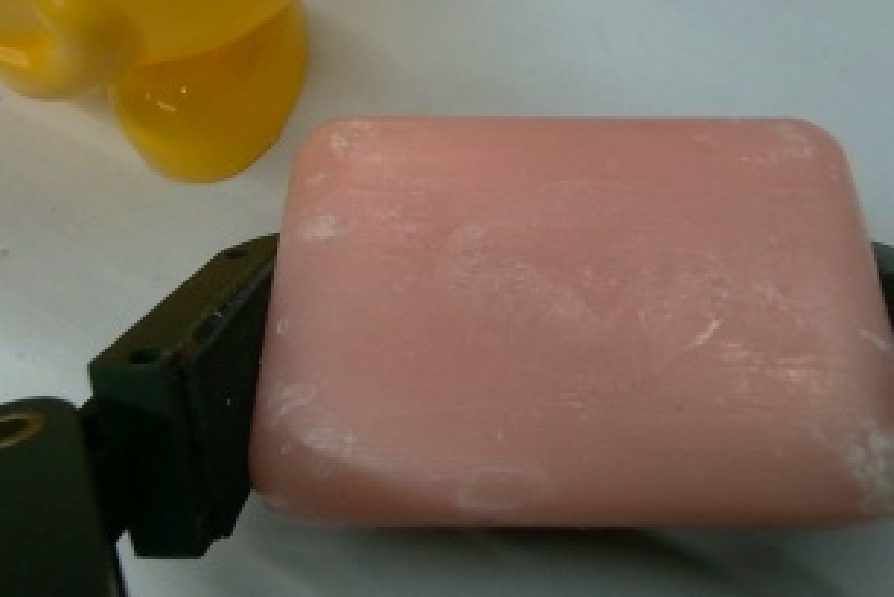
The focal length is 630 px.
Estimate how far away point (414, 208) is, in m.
0.073
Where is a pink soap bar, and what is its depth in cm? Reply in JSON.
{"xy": [580, 348], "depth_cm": 6.6}
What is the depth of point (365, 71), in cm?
12.4
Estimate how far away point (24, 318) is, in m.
0.103
